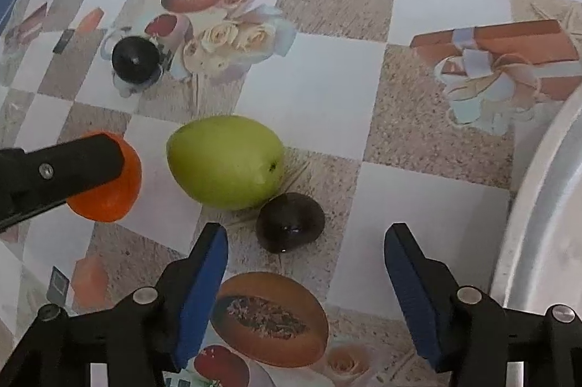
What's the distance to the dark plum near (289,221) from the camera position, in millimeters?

About 119 mm from the camera.

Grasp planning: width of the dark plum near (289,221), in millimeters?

27 mm or so.

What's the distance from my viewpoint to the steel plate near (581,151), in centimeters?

Roughly 10.9 cm from the viewpoint.

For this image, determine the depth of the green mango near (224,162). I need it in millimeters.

119 mm from the camera.

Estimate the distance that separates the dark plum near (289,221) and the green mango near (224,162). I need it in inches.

Approximately 1.2 in.

